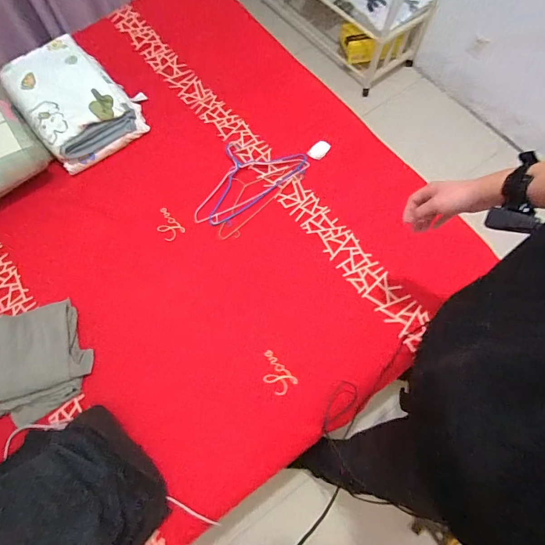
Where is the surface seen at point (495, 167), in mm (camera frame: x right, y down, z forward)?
(1288, -607, 2107)

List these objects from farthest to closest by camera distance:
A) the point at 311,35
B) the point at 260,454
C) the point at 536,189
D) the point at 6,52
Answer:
1. the point at 311,35
2. the point at 6,52
3. the point at 260,454
4. the point at 536,189

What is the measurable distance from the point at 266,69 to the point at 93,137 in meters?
0.729

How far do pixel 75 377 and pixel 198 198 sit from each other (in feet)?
2.302

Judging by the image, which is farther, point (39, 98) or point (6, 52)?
point (6, 52)

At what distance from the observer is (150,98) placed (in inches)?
53.63

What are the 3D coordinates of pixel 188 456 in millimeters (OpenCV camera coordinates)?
(-227, 496, 901)

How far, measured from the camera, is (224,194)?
48.67 inches

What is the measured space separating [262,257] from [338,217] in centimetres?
29.7

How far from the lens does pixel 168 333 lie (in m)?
1.054

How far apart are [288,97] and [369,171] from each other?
1.493 ft

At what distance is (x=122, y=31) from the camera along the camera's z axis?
1443 millimetres

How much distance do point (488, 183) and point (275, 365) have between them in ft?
2.265

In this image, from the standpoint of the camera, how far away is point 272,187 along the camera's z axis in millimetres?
1248

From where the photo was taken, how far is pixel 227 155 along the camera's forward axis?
128.0cm

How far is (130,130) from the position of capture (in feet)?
4.132

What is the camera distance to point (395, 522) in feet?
4.063

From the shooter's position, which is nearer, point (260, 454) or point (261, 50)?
point (260, 454)

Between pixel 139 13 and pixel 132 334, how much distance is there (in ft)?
4.522

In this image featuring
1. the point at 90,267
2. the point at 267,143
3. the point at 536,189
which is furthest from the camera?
the point at 267,143

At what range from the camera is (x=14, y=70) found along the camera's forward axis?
119.7 centimetres

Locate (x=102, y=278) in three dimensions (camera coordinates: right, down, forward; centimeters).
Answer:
(-56.1, 2.2, 110.1)

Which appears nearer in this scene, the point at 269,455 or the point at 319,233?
the point at 269,455
